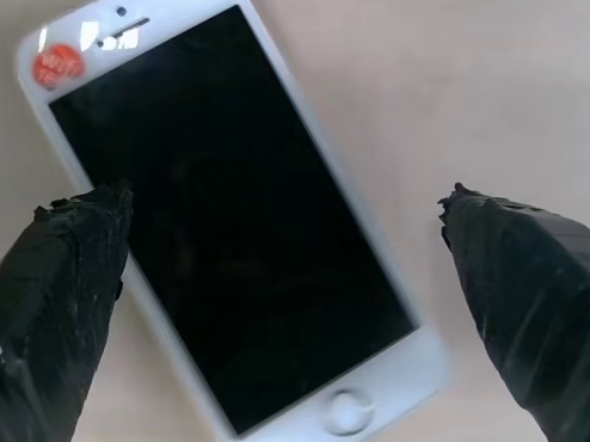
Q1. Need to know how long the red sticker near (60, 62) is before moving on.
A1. It's 1.2 cm long.

